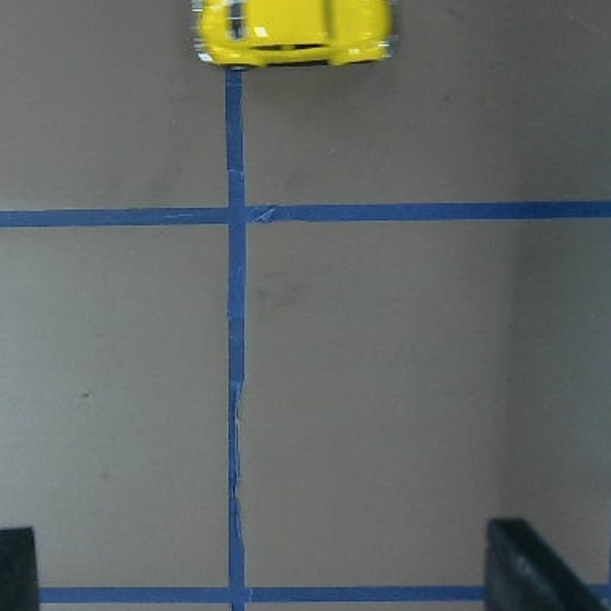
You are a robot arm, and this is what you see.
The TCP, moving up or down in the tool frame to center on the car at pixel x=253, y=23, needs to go one hundred seventy-two millimetres up.
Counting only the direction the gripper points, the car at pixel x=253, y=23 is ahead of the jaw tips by two hundred fifty-seven millimetres.
